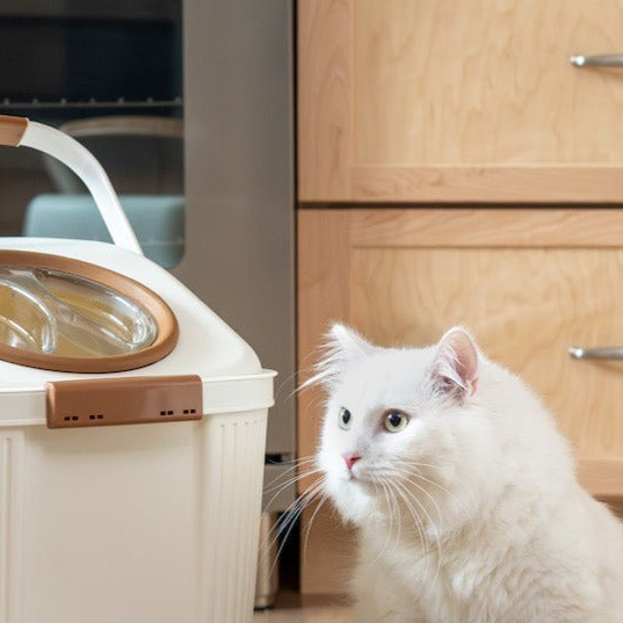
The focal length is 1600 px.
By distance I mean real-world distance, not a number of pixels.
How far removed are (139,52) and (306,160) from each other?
24 cm

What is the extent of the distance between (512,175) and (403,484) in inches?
32.5

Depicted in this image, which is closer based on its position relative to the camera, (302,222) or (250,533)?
(250,533)

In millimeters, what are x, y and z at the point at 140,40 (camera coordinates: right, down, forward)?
(-208, -331, 1932)

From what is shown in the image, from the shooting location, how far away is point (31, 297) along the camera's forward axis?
127 centimetres

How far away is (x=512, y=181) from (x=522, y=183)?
13 mm

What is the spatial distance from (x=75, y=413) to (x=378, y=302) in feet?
2.93

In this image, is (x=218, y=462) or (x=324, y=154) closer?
(x=218, y=462)

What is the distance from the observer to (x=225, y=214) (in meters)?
1.93

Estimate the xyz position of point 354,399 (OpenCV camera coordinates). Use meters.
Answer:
(0.03, 0.07, 1.25)

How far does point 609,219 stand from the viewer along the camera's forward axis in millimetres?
1978

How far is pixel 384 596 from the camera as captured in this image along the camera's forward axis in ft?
4.30

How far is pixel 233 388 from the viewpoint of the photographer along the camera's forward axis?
1218 millimetres

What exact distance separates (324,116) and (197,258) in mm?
235

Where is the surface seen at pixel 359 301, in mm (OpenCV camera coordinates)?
(58, -13, 1988)

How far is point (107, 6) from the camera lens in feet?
6.33

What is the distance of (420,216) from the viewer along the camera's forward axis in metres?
1.98

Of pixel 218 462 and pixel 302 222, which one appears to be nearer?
pixel 218 462

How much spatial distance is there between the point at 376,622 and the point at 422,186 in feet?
2.51

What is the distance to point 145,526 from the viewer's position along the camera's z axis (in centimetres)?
119

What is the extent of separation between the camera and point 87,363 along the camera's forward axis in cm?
117
